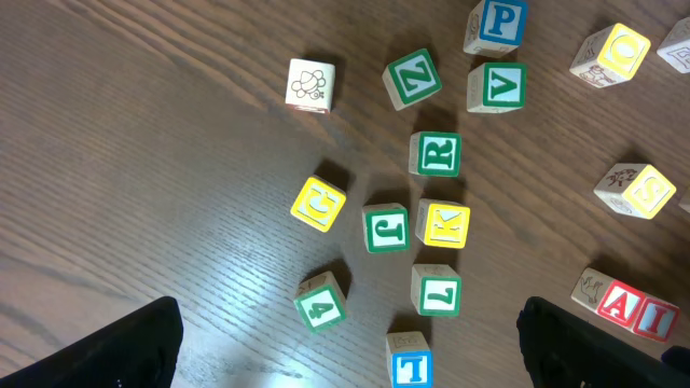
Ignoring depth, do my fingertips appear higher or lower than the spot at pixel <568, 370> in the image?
In the image, the fingertips appear higher than the spot at pixel <568, 370>.
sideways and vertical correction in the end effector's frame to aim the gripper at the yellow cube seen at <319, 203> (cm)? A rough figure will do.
Go 2 cm left and 4 cm down.
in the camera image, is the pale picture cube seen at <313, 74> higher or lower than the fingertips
In the camera image, the pale picture cube seen at <313, 74> appears higher than the fingertips.
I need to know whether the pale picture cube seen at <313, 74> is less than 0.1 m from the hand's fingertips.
no
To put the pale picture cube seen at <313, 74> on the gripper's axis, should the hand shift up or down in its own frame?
It's up in the gripper's frame.
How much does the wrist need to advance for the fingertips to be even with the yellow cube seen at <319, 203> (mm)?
That'd be 147 mm.
